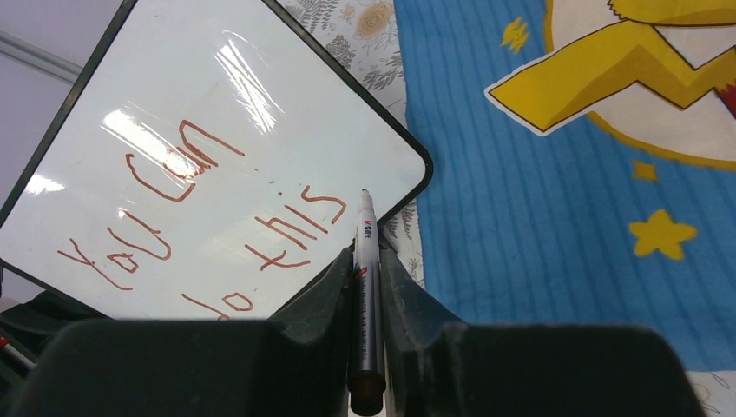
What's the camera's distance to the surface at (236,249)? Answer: The surface at (236,249) lies at roughly 29.3 centimetres from the camera.
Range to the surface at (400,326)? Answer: From the viewpoint of this photo, the surface at (400,326) is 7.6 centimetres away.
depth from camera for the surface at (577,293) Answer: The depth of the surface at (577,293) is 21.0 centimetres.
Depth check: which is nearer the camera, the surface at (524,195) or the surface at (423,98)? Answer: For the surface at (524,195) versus the surface at (423,98), closer to the camera is the surface at (524,195).
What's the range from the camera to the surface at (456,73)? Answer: The surface at (456,73) is at a depth of 29.9 centimetres.
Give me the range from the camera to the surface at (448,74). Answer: Seen from the camera, the surface at (448,74) lies at a depth of 30.2 centimetres.
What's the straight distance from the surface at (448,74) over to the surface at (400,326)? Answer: The distance separating the surface at (448,74) and the surface at (400,326) is roughly 26.9 centimetres.
